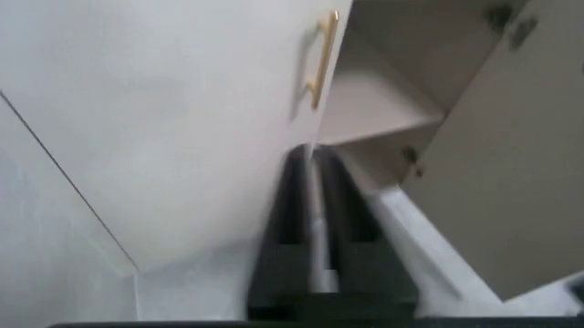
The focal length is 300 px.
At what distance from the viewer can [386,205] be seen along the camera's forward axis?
3.455 ft

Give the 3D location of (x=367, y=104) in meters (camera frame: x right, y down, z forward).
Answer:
(0.183, -0.153, 0.716)

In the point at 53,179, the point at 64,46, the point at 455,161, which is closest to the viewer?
the point at 64,46

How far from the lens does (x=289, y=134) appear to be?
495 millimetres

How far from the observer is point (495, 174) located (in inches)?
27.18

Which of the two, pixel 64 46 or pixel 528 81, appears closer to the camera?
pixel 64 46

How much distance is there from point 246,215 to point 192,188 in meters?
0.187

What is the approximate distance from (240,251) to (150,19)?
688mm

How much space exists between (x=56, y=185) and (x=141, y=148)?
115mm

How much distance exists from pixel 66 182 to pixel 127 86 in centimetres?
16.9

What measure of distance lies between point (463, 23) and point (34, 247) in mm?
846

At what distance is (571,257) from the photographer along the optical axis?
618 millimetres

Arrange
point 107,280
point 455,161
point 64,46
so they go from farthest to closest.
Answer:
point 455,161 → point 107,280 → point 64,46

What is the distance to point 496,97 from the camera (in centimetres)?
63.4

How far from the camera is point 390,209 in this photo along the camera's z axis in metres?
1.044

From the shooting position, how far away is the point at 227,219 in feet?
2.093

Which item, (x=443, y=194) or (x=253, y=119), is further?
(x=443, y=194)

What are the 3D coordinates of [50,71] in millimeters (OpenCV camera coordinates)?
(-224, -90, 274)

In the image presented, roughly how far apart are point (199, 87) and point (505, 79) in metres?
0.614

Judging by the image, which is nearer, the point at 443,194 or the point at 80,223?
the point at 80,223

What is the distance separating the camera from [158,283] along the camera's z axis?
750mm

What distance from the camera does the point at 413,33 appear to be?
76.2cm

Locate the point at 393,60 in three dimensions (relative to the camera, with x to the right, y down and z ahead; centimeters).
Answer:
(29.1, -30.4, 84.1)
